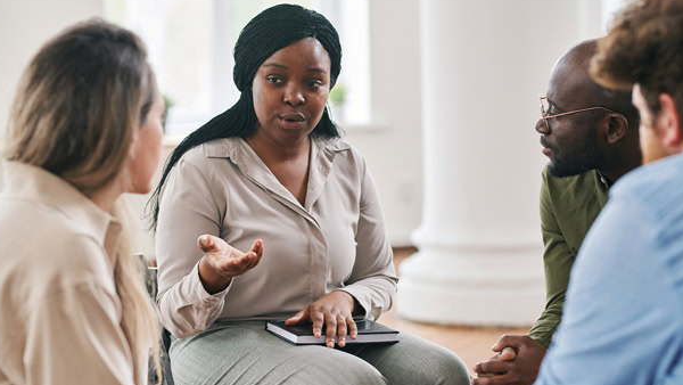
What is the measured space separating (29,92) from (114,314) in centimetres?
33

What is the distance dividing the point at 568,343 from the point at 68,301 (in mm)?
645

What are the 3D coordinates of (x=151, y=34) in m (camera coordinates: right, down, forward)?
(-1.34, -1.11, 6.59)

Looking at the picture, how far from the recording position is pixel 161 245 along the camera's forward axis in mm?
2043

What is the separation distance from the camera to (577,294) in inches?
45.1

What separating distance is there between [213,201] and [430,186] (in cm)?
261

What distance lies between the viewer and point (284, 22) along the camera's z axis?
7.16ft

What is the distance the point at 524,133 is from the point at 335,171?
2.23m

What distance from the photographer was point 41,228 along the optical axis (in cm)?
124

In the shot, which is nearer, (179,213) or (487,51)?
(179,213)

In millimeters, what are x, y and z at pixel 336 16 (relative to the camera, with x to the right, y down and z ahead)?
(-38, -1311, 6944)

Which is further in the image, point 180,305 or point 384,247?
point 384,247

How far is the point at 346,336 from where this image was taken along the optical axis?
2.00 metres

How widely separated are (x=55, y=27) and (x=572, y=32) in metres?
3.09

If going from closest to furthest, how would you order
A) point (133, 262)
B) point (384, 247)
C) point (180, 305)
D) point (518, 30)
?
point (133, 262), point (180, 305), point (384, 247), point (518, 30)

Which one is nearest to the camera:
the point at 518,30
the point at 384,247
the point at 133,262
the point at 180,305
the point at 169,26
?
the point at 133,262

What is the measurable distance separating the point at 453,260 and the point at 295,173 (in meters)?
2.30

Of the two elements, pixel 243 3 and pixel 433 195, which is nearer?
pixel 433 195

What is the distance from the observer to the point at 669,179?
1072mm

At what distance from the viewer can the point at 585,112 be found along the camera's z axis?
2042mm

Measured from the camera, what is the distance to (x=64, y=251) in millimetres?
1227

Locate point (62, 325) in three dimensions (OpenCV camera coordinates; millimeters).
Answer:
(-363, 172, 1212)

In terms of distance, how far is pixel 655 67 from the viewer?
1.18 metres
